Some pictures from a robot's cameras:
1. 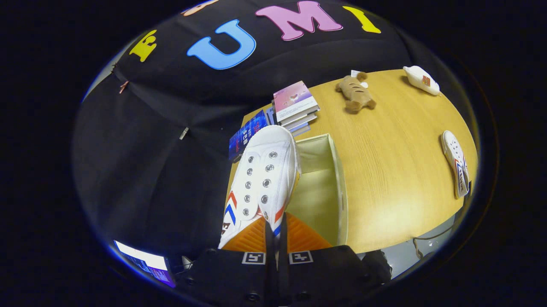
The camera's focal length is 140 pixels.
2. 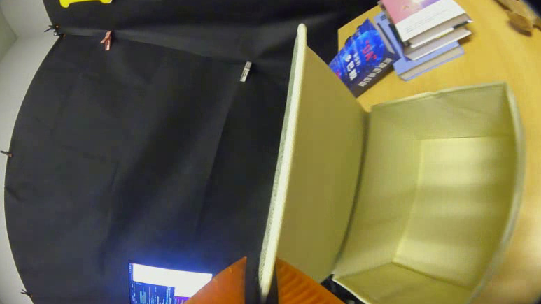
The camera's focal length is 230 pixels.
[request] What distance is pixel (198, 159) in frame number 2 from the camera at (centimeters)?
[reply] 88.8 cm
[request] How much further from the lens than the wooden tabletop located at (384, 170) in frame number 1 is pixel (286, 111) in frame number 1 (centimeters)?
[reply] 18.1 cm
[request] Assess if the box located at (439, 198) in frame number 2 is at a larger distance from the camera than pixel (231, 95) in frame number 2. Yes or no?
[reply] no
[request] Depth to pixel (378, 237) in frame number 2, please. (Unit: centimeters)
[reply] 29.1 cm
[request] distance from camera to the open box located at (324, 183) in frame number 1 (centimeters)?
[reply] 37.9 cm
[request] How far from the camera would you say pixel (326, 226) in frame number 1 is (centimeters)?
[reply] 31.4 cm
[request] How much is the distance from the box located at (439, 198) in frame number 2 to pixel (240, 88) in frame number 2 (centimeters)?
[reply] 88.6 cm
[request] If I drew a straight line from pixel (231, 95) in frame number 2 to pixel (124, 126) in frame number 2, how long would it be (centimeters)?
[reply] 48.2 cm
